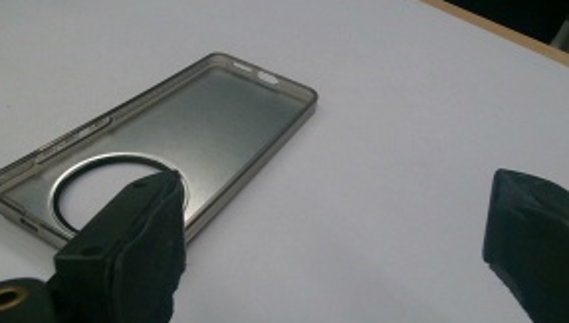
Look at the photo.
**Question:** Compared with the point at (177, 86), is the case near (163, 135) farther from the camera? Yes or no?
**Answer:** No

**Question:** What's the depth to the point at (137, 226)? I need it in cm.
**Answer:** It's roughly 7.3 cm from the lens.

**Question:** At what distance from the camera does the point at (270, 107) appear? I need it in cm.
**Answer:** The point at (270, 107) sits about 26.2 cm away.

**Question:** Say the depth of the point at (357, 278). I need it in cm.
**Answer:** I'd say 17.8 cm.

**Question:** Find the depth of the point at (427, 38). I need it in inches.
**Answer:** About 15.0 in from the camera.

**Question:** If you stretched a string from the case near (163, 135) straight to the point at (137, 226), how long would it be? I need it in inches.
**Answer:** About 6.4 in, straight-line.

